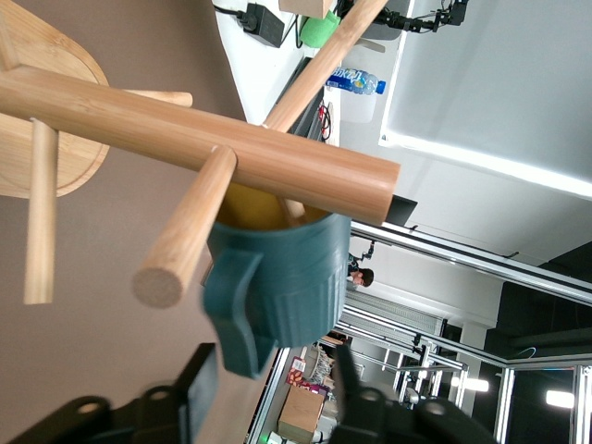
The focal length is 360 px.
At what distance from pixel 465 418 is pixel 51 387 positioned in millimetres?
459

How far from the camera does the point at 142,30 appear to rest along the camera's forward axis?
0.374 meters

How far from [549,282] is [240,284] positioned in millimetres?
1002

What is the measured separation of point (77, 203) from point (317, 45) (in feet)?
2.305

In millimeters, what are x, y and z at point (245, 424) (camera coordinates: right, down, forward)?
(-249, 925, 1663)

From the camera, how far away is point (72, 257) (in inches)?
14.73

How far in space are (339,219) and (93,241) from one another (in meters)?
0.341

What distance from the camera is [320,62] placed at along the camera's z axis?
188mm

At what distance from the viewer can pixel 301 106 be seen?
17.2 cm

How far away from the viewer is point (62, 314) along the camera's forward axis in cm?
38.4

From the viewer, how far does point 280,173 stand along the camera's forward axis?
129 millimetres

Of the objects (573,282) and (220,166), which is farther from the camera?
(573,282)

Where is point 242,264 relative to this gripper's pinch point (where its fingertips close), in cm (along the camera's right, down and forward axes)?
(-1.3, -4.6, -1.3)

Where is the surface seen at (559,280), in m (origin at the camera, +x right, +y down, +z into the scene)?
(0.656, 0.138, 0.895)

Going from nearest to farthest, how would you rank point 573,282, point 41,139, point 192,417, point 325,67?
point 192,417 → point 41,139 → point 325,67 → point 573,282

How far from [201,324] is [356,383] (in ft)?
2.296

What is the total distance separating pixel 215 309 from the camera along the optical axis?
0.144 meters

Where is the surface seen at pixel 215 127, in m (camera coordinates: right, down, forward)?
(-0.032, -0.038, 0.136)

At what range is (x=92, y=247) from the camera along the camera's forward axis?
0.399m

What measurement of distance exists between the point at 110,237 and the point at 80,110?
0.313m

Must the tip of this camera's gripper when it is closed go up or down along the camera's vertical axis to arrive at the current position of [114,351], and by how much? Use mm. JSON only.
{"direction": "down", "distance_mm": 112}

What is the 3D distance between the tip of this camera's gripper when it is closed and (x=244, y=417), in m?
1.647

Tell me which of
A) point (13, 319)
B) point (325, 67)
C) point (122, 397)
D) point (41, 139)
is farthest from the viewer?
point (122, 397)

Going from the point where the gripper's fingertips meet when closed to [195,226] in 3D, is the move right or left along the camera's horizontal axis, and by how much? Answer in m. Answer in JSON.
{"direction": "left", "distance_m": 0.019}

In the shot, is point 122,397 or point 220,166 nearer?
point 220,166

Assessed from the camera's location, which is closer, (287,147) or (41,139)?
(287,147)

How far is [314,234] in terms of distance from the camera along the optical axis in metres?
0.157
